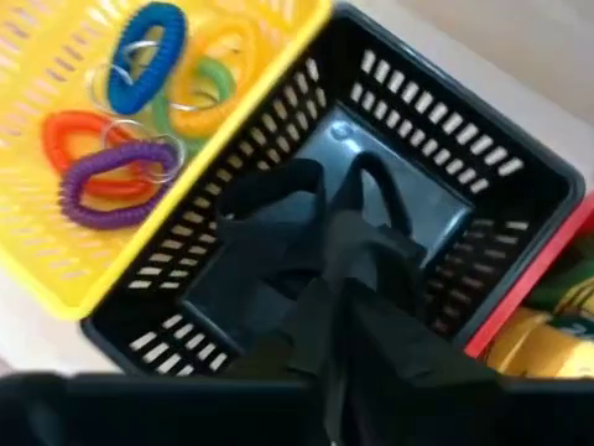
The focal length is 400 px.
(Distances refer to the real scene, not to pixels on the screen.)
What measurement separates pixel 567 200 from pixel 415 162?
7.0 centimetres

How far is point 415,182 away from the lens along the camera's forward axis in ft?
0.639

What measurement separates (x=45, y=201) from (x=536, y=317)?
8.65 inches

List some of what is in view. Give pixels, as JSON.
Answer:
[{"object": "small black clip", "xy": [327, 253]}]

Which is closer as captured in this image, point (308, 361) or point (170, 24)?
point (308, 361)

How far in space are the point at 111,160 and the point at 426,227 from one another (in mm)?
150

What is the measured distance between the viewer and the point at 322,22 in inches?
5.70

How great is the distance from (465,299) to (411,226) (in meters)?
0.052

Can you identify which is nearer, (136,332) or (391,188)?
(136,332)

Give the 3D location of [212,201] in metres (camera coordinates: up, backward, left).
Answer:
(0.009, -0.166, 0.035)

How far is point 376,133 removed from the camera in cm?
19.6

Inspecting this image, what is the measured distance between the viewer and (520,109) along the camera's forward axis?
0.644 ft

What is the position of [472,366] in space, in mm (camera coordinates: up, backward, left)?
(-21, -60, -26)

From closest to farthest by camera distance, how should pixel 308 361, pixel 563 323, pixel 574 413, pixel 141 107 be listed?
pixel 574 413, pixel 308 361, pixel 563 323, pixel 141 107

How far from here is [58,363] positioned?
0.666ft

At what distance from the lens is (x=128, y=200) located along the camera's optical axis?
0.197 m

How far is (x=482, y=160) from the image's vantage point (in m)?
0.163

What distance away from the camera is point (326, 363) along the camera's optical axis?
0.208ft
